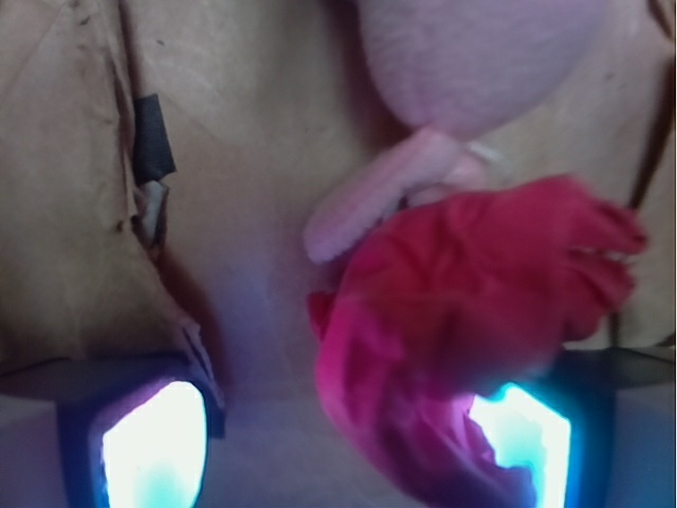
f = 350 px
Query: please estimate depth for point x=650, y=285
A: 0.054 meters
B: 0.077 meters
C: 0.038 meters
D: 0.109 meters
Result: B
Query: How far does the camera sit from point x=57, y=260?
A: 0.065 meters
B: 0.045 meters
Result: A
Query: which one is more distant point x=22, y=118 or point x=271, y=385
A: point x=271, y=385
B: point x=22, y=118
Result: A
